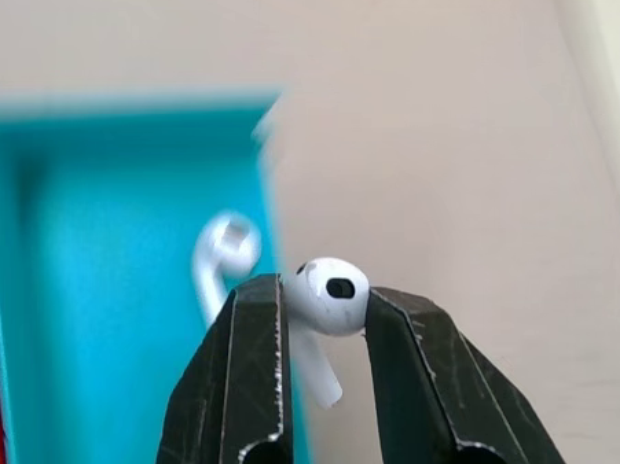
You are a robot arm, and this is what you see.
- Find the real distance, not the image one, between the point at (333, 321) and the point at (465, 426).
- 39 mm
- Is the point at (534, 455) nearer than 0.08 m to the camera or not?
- yep
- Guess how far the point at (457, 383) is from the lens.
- 69 mm
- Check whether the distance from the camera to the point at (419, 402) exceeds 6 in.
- nope
